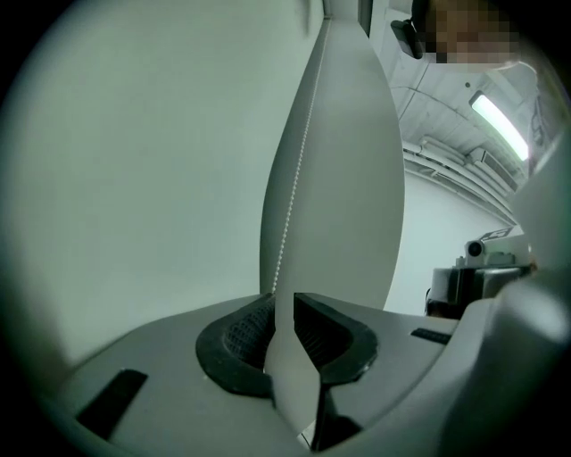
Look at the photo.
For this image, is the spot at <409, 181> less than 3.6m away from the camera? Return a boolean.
true
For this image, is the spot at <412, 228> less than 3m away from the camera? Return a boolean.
true
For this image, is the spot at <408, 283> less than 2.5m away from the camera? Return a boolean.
true
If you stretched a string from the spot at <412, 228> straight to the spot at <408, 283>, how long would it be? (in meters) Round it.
roughly 0.7m
